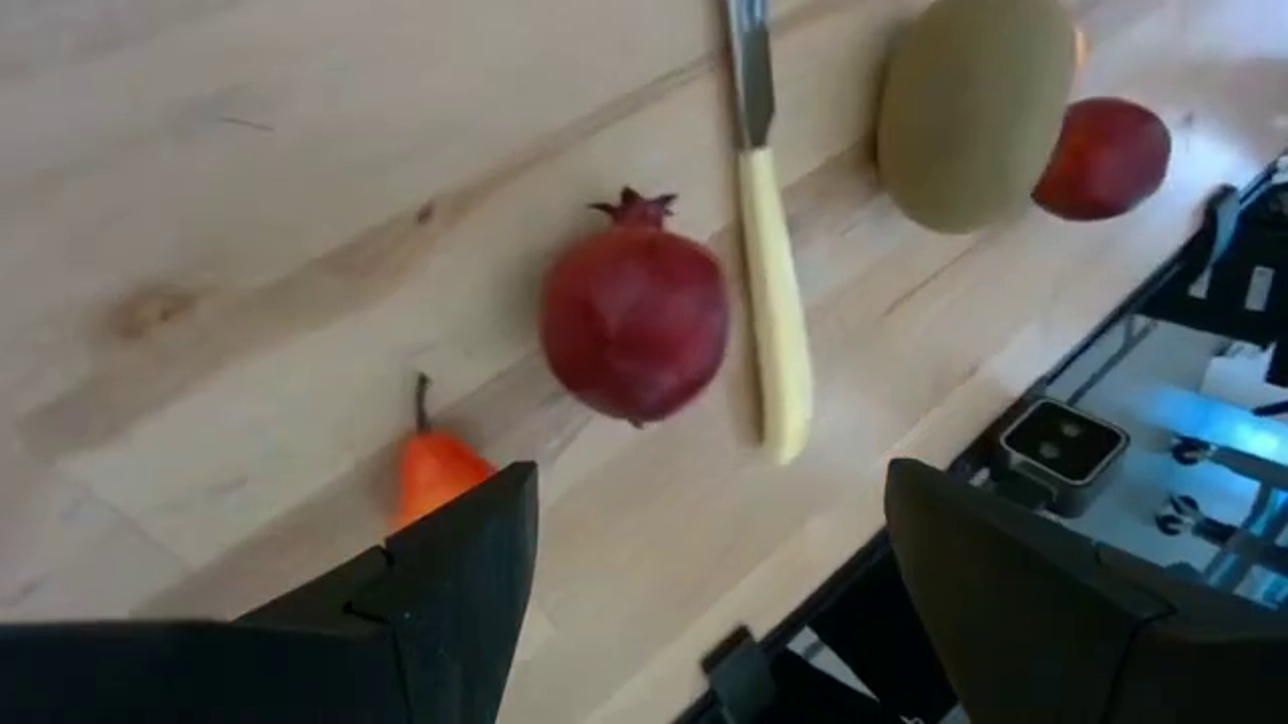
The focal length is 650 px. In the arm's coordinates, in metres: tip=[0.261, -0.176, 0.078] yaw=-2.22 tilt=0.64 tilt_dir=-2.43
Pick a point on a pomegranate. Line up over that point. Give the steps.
Pomegranate: pixel (632, 294)
Where the gripper would land: (565, 374)
Error right in the image ≈ 0.014 m
Error up in the image ≈ 0.018 m
Image right, in the arm's axes = (cos(yaw), sin(yaw)) = (cos(-2.22), sin(-2.22)) = (-0.605, -0.797)
Image up, in the arm's axes = (-sin(yaw), cos(yaw)) = (0.797, -0.605)
Move = error right × image right + error up × image up = 0.014 × (-0.605, -0.797) + 0.018 × (0.797, -0.605) = (0.006, -0.022) m
Goal = tip + move = (0.261, -0.176) + (0.006, -0.022) = (0.267, -0.198) m
Length of the move = √(0.006² + (-0.022)²) = 0.023 m
Lined up to begin with (within 0.02 m)? 0.023 ≥ 0.02, so no
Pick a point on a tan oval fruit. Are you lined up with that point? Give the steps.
Tan oval fruit: pixel (987, 53)
Where the gripper would land: (565, 374)
Error right in the image ≈ 0.136 m
Error up in the image ≈ 0.063 m
Image right, in the arm's axes = (cos(yaw), sin(yaw)) = (cos(-2.22), sin(-2.22)) = (-0.605, -0.797)
Image up, in the arm's axes = (-sin(yaw), cos(yaw)) = (0.797, -0.605)
Move = error right × image right + error up × image up = 0.136 × (-0.605, -0.797) + 0.063 × (0.797, -0.605) = (-0.032, -0.147) m
Goal = tip + move = (0.261, -0.176) + (-0.032, -0.147) = (0.229, -0.323) m
Length of the move = √((-0.032)² + (-0.147)²) = 0.150 m
Lined up (within 0.02 m)? 0.150 ≥ 0.02, so no
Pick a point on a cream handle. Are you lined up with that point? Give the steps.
Cream handle: pixel (775, 290)
Where the gripper would land: (565, 374)
Error right in the image ≈ 0.083 m
Error up in the image ≈ -0.004 m
Image right, in the arm's axes = (cos(yaw), sin(yaw)) = (cos(-2.22), sin(-2.22)) = (-0.605, -0.797)
Image up, in the arm's axes = (-sin(yaw), cos(yaw)) = (0.797, -0.605)
Move = error right × image right + error up × image up = 0.083 × (-0.605, -0.797) + (-0.004) × (0.797, -0.605) = (-0.053, -0.064) m
Goal = tip + move = (0.261, -0.176) + (-0.053, -0.064) = (0.208, -0.240) m
Length of the move = √((-0.053)² + (-0.064)²) = 0.083 m
Lined up (within 0.02 m)? 0.083 ≥ 0.02, so no
